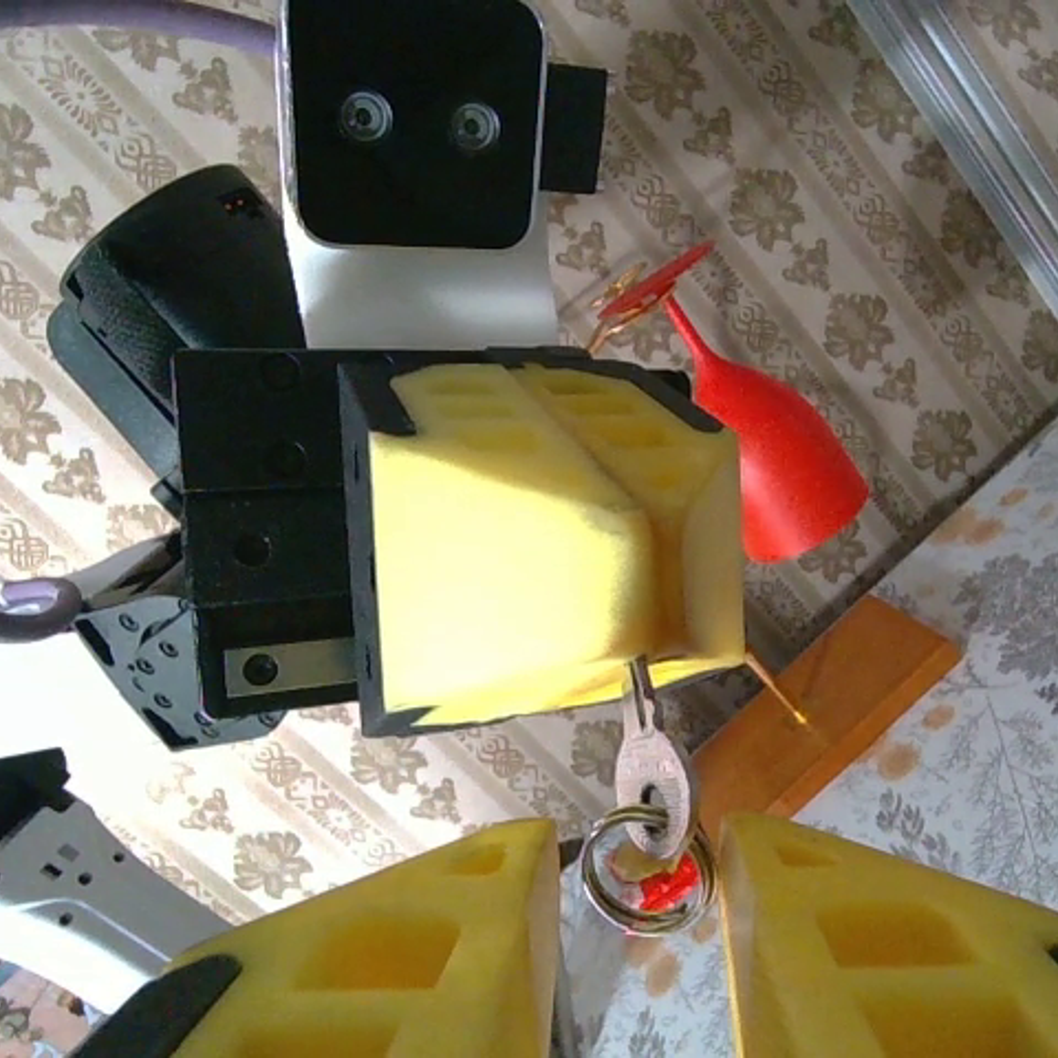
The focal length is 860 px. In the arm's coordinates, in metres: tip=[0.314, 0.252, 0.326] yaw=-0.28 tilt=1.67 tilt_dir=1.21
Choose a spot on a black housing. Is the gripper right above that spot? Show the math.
Black housing: at (247, 552)
Going straight down, the gripper lands: below the image
Offset right in the image ≈ -0.044 m
Offset up in the image ≈ 0.064 m
Image right, in the arm's axes = (cos(yaw), sin(yaw)) = (cos(-0.28), sin(-0.28)) = (0.961, -0.276)
Image up, in the arm's axes = (-sin(yaw), cos(yaw)) = (0.276, 0.961)
Move = offset right × image right + offset up × image up = -0.044 × (0.961, -0.276) + 0.064 × (0.276, 0.961) = (-0.025, 0.074) m
Target = tip + move = (0.314, 0.252) + (-0.025, 0.074) = (0.289, 0.326) m
Length of the move = √((-0.025)² + 0.074²) = 0.078 m
Lined up (within 0.02 m)? 0.078 ≥ 0.02, so no
